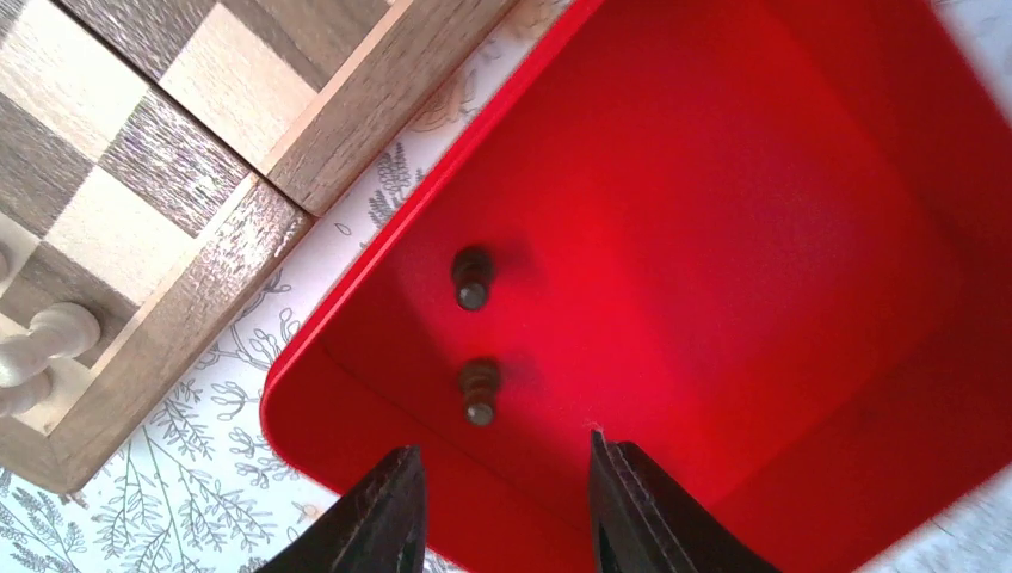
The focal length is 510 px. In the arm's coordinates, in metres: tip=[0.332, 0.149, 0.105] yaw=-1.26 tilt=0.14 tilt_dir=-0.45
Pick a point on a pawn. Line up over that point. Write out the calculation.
Pawn: pixel (65, 331)
Spot straight below the gripper: (496, 299)
Offset right in the image ≈ -0.127 m
Offset up in the image ≈ 0.006 m (as if seen from straight overhead; perspective puts the point's pixel below the landing spot)
Image right, in the arm's axes = (cos(yaw), sin(yaw)) = (cos(-1.26), sin(-1.26)) = (0.306, -0.952)
Image up, in the arm's axes = (-sin(yaw), cos(yaw)) = (0.952, 0.306)
Move = offset right × image right + offset up × image up = -0.127 × (0.306, -0.952) + 0.006 × (0.952, 0.306) = (-0.033, 0.123) m
Goal = tip + move = (0.332, 0.149) + (-0.033, 0.123) = (0.299, 0.272) m
Length of the move = √((-0.033)² + 0.123²) = 0.127 m
Lined up before the move (within 0.02 m)? 0.127 ≥ 0.02, so no
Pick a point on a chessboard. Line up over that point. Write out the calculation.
Chessboard: pixel (149, 229)
Spot straight below the gripper: (496, 299)
Offset right in the image ≈ -0.100 m
Offset up in the image ≈ 0.034 m
Image right, in the arm's axes = (cos(yaw), sin(yaw)) = (cos(-1.26), sin(-1.26)) = (0.306, -0.952)
Image up, in the arm's axes = (-sin(yaw), cos(yaw)) = (0.952, 0.306)
Move = offset right × image right + offset up × image up = -0.100 × (0.306, -0.952) + 0.034 × (0.952, 0.306) = (0.002, 0.106) m
Goal = tip + move = (0.332, 0.149) + (0.002, 0.106) = (0.334, 0.255) m
Length of the move = √(0.002² + 0.106²) = 0.106 m
Lined up before the move (within 0.02 m)? 0.106 ≥ 0.02, so no
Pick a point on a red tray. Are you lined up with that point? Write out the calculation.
Red tray: pixel (726, 176)
Spot straight below the gripper: (496, 299)
Offset right in the image ≈ 0.078 m
Offset up in the image ≈ 0.041 m
Image right, in the arm's axes = (cos(yaw), sin(yaw)) = (cos(-1.26), sin(-1.26)) = (0.306, -0.952)
Image up, in the arm's axes = (-sin(yaw), cos(yaw)) = (0.952, 0.306)
Move = offset right × image right + offset up × image up = 0.078 × (0.306, -0.952) + 0.041 × (0.952, 0.306) = (0.063, -0.062) m
Goal = tip + move = (0.332, 0.149) + (0.063, -0.062) = (0.395, 0.087) m
Length of the move = √(0.063² + (-0.062)²) = 0.088 m
Lined up (within 0.02 m)? 0.088 ≥ 0.02, so no
